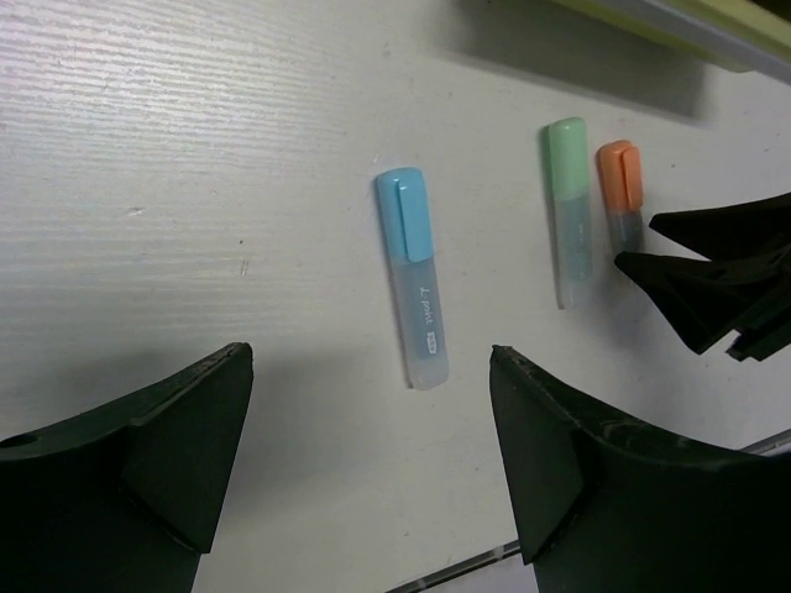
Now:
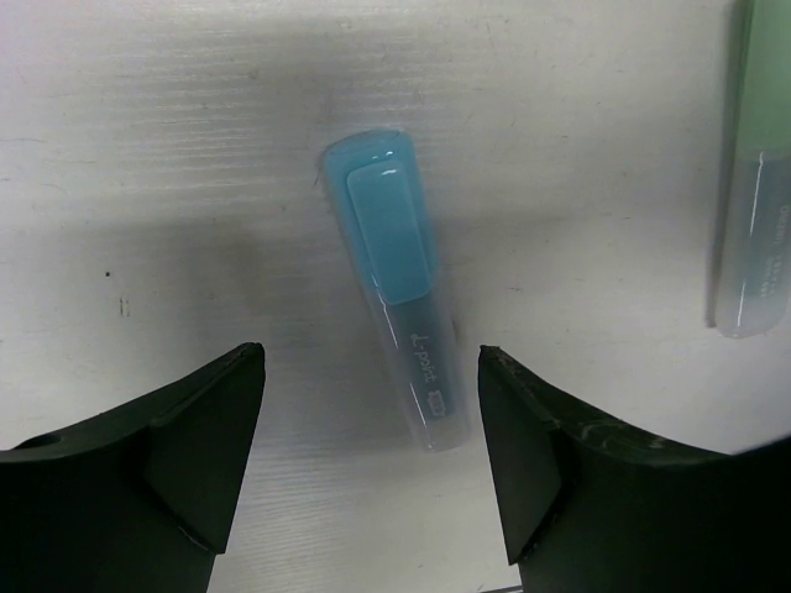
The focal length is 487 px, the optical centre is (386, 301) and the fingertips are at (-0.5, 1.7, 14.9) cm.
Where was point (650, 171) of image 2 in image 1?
[519, 206]
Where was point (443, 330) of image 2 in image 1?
[437, 285]
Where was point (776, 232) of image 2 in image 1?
[579, 239]
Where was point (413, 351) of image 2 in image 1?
[420, 300]
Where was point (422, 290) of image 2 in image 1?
[430, 253]
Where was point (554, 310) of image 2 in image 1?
[483, 289]
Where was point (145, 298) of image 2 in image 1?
[258, 262]
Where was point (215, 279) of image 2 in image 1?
[303, 253]
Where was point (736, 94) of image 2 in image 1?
[547, 172]
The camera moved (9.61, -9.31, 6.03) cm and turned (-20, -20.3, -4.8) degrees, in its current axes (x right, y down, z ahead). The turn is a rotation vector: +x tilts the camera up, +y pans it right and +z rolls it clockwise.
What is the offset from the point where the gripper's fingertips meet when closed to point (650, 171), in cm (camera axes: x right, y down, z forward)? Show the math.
Match in image 1: (519, 206)
Lens distortion: small
With the camera's turn undone = (519, 206) rotated by (20, 20.3, 4.8) degrees = (799, -12)
Disparity in y = -12 - 171 = -183 px
Pixels from centre = -12 - 301 = -313 px
Depth = (focal length × move down - pixels from centre × move ahead) / disparity = (487 × (-9.31) - (-313) × 6.03) / (-183) = (-4533.97 - (-1887.39)) / (-183) = -2646.58 / (-183) = 14.5 cm
Right of the camera = (x - centre x) × depth / focal length = (650 - 386) × 14.5 / 487 = 7.9 cm
Down from the camera = (y - centre y) × depth / focal length = (171 - 301) × 14.5 / 487 = -3.9 cm
From the fingertips = (right, down, depth) - fingertips = (7.9, -3.9, 14.5) - (-0.5, 1.7, 14.9) = (8.4, -5.6, -0.4) cm
Would the fingertips close on that exact spot? no
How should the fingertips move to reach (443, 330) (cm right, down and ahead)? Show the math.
Match in image 1: (437, 285)
Lens distortion: small
With the camera's turn undone = (437, 285) rotated by (20, 20.3, 4.8) degrees = (650, 105)
Disparity in y = 105 - 330 = -225 px
Pixels from centre = 105 - 301 = -196 px
Depth = (focal length × move down - pixels from centre × move ahead) / disparity = (487 × (-9.31) - (-196) × 6.03) / (-225) = (-4533.97 - (-1181.88)) / (-225) = -3352.09 / (-225) = 14.9 cm
Right of the camera = (x - centre x) × depth / focal length = (443 - 386) × 14.9 / 487 = 1.7 cm
Down from the camera = (y - centre y) × depth / focal length = (330 - 301) × 14.9 / 487 = 0.9 cm
From the fingertips = (right, down, depth) - fingertips = (1.7, 0.9, 14.9) - (-0.5, 1.7, 14.9) = (2.2, -0.8, 0.0) cm
Would the fingertips close on that exact spot? maybe
